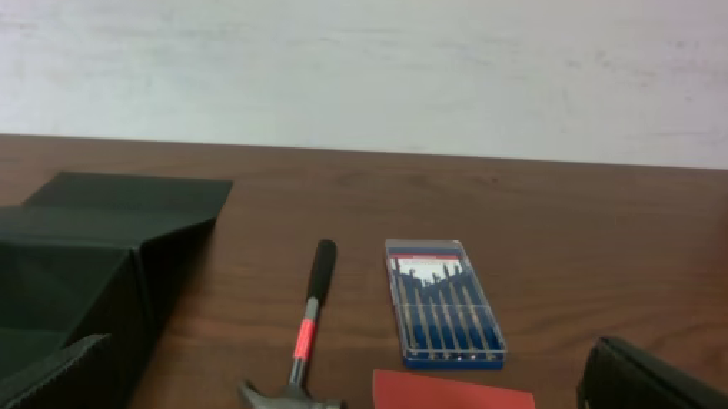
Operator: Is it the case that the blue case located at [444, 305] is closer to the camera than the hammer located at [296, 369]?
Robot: No
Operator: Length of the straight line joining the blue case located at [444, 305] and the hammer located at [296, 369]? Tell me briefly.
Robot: 0.127 m
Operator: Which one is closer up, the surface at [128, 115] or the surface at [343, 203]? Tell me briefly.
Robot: Closer: the surface at [343, 203]
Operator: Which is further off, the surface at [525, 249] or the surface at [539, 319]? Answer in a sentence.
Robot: The surface at [525, 249] is further away.
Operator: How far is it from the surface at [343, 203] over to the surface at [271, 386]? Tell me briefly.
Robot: About 0.240 m.
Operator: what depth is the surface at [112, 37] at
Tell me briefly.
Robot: Maybe 0.538 m.
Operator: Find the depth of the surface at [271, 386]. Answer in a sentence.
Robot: I'd say 0.290 m.
